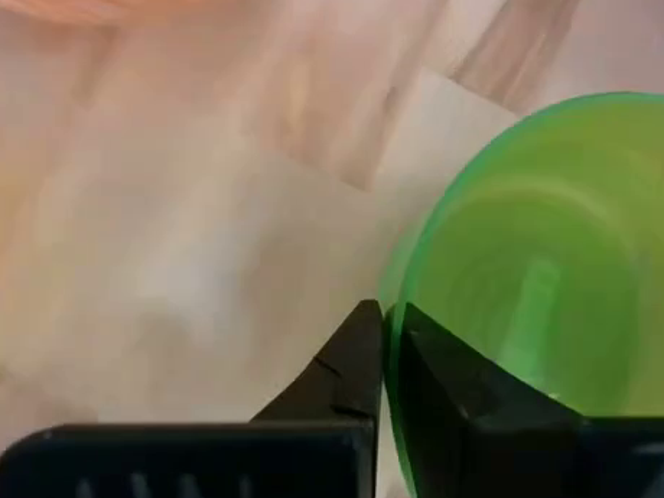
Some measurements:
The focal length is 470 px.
1. I'm checking: the point at (52,373) further than 9 centimetres from the camera? Answer yes or no.
yes
2. Please estimate how far the point at (439,58) lies from the green bowl seen at (612,263). Roughly is fine. Don't use digits.
nine centimetres
3. How far does the camera sit from the green bowl seen at (612,263)? Roughly is fine. Don't use digits.
fifteen centimetres
